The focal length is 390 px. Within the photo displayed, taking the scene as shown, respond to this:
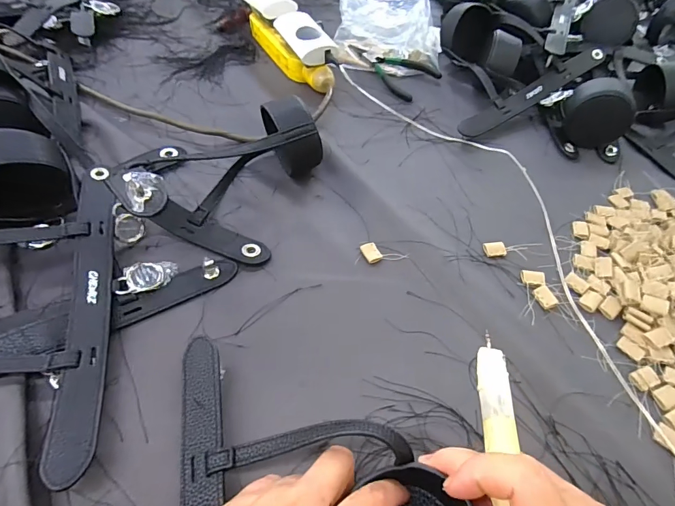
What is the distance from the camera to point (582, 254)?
35.9cm

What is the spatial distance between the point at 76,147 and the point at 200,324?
0.239 meters

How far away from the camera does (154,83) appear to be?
0.538 metres

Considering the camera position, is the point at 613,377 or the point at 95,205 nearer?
the point at 613,377

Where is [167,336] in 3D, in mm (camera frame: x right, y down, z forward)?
(-130, 65, 313)

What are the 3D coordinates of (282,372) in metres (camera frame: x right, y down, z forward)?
(-0.039, 0.089, 0.293)

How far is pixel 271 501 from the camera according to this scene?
0.190 meters

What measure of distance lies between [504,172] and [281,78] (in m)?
0.331

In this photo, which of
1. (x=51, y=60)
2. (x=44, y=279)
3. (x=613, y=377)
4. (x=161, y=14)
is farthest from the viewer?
(x=161, y=14)

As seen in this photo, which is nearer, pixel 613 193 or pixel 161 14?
pixel 613 193

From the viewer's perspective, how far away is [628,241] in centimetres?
35.2

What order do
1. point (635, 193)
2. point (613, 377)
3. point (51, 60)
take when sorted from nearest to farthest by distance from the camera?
point (613, 377)
point (635, 193)
point (51, 60)

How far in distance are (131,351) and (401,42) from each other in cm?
52.7

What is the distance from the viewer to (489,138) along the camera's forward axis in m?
0.473

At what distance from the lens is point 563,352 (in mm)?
299

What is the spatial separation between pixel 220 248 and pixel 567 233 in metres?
0.342

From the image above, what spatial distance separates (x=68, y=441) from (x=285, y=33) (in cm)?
48.5

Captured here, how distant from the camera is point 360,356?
30.3 cm

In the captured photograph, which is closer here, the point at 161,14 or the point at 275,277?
the point at 275,277

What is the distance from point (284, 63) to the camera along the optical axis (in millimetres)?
541

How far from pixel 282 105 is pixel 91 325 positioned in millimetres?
249

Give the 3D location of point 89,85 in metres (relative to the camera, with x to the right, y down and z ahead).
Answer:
(-0.312, -0.212, 0.521)

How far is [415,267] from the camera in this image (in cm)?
34.9
